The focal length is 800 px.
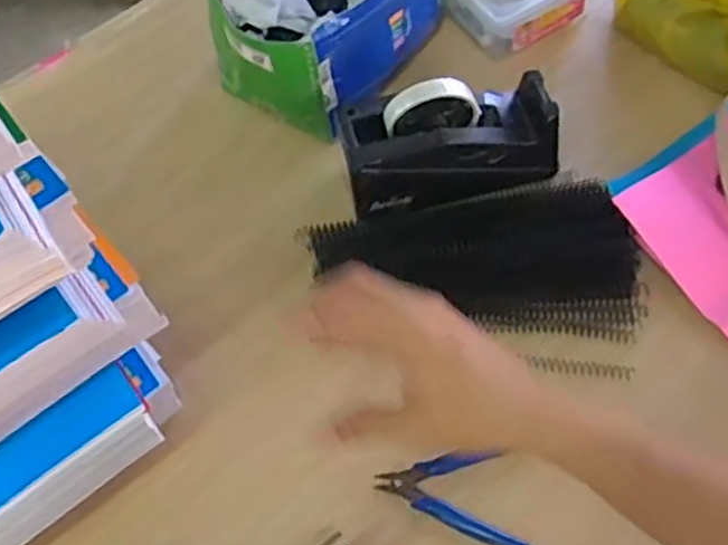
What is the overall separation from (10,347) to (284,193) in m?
0.40

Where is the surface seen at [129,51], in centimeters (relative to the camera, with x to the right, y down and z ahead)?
(-26.4, -25.2, 89.7)

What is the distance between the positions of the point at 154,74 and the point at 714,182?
60.9cm

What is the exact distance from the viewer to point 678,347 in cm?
67.5

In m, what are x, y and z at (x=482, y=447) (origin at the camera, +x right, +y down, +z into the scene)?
(0.059, 0.084, 0.399)

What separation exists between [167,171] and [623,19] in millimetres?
530

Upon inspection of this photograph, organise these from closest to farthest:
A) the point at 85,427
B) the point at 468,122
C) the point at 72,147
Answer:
the point at 85,427
the point at 468,122
the point at 72,147

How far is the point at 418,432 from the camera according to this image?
0.40 meters

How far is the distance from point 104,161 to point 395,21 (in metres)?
0.35

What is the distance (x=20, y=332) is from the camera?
0.48 meters

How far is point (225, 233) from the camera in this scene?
838mm

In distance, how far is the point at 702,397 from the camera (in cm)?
66.3

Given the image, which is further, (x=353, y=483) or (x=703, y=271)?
(x=703, y=271)

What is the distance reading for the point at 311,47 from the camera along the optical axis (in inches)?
27.95

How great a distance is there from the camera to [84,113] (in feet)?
2.88

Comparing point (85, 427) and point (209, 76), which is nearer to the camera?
point (85, 427)

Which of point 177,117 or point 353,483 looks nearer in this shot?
point 353,483

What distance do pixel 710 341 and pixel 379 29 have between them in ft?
1.38

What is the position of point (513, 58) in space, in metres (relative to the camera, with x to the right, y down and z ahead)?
(0.169, -0.242, 0.869)

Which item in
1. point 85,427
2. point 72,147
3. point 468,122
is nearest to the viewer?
point 85,427

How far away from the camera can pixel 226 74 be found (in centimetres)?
84.3

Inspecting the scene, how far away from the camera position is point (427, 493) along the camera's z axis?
0.64 metres

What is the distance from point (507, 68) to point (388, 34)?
0.17 m
